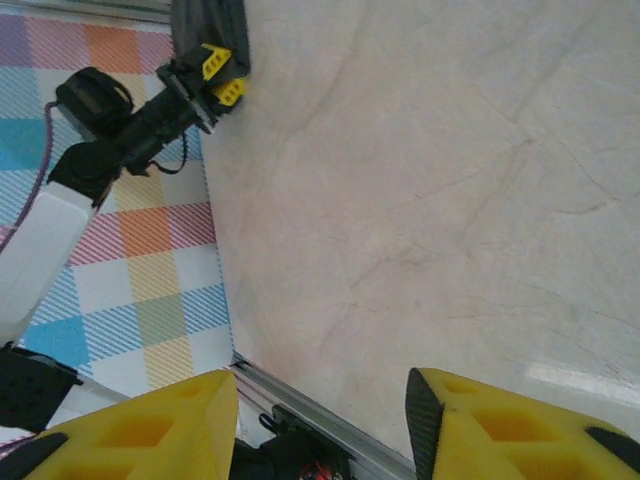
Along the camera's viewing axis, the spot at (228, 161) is 65 centimeters out.
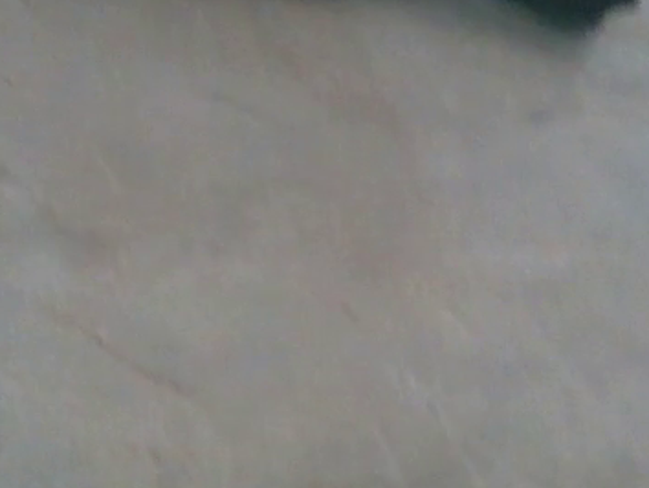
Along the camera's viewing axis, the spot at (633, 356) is 16 centimeters out.
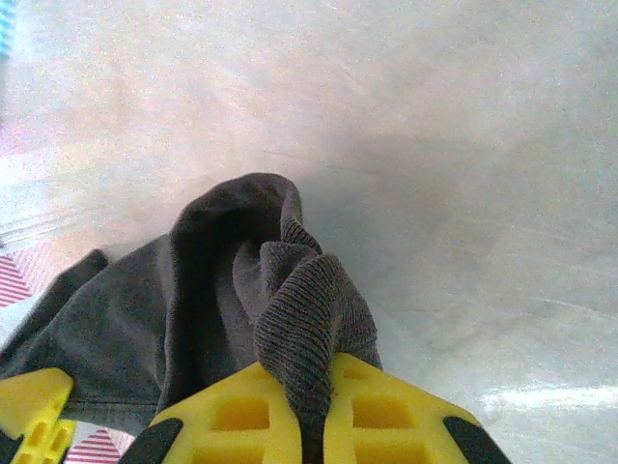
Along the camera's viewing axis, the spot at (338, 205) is 17 centimeters out.
